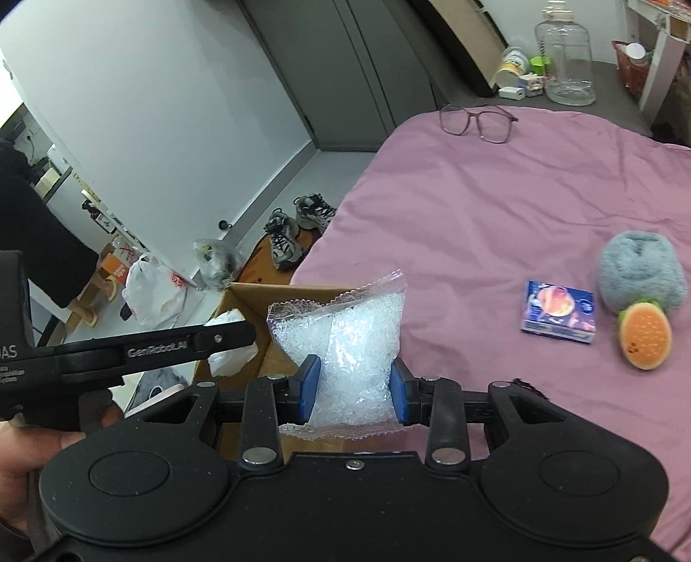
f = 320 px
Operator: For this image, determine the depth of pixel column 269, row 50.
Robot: 114.3 centimetres.
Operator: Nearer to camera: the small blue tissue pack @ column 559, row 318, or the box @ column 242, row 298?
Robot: The small blue tissue pack.
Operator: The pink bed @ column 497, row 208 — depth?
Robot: 35.6 centimetres.
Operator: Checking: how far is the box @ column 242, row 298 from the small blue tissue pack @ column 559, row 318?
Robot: 30.3 centimetres.
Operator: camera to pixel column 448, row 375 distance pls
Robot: 27.7 centimetres.
